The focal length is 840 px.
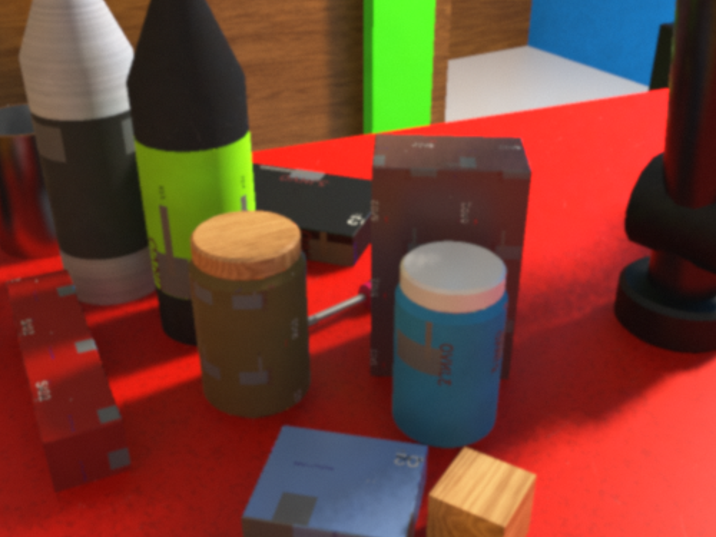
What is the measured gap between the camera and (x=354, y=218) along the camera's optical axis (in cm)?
72.4

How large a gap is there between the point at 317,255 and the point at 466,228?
0.734ft

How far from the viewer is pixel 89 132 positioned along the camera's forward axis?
593mm

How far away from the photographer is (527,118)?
103.5 centimetres

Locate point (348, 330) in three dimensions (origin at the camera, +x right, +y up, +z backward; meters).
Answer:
(-0.007, -0.046, -0.629)

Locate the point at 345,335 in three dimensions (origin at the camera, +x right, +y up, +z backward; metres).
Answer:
(-0.009, -0.050, -0.623)

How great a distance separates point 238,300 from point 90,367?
0.112m

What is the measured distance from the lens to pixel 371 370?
0.576 meters

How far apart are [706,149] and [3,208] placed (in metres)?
0.545

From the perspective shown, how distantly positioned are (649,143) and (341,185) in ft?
1.310

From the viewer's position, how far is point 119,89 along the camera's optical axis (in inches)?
23.38

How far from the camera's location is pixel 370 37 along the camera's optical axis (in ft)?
6.333

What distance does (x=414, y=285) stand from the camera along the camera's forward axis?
18.35 inches

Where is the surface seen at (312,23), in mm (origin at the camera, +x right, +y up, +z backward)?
(-102, 557, -1929)

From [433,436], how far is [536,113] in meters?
0.644

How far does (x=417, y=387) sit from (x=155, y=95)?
0.239 meters

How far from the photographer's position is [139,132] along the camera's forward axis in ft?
1.783

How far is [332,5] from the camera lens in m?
1.928
